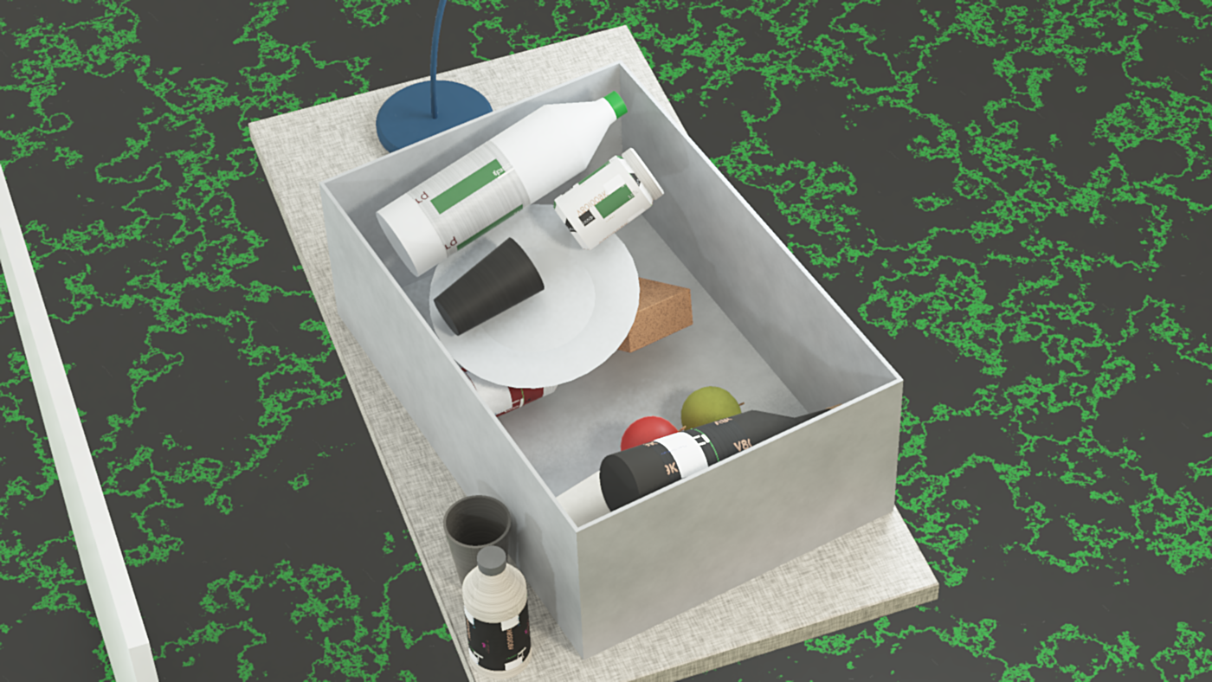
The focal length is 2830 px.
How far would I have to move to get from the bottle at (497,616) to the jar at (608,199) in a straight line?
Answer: 1.7 feet
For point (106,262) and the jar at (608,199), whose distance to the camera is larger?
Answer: point (106,262)
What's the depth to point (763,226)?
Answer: 10.4 feet
